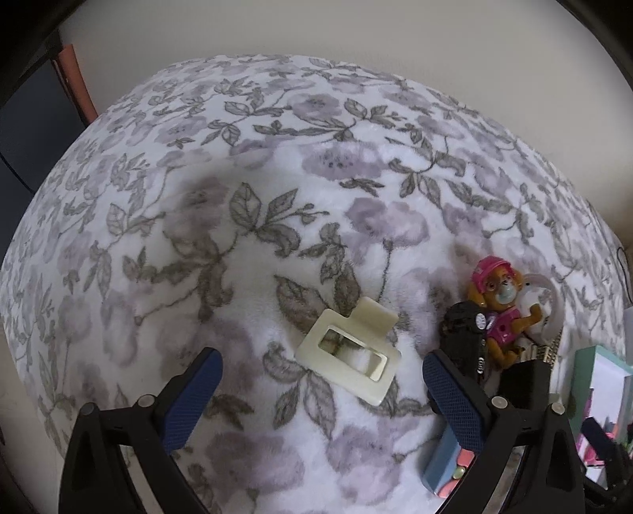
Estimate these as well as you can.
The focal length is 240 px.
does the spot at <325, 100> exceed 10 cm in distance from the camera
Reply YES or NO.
YES.
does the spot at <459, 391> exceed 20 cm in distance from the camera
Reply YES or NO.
NO.
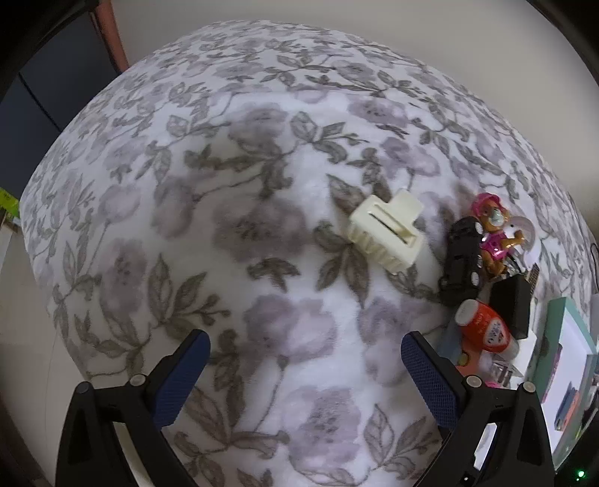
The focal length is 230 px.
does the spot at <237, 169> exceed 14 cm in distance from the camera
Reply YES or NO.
YES.
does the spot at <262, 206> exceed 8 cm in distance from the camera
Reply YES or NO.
YES.
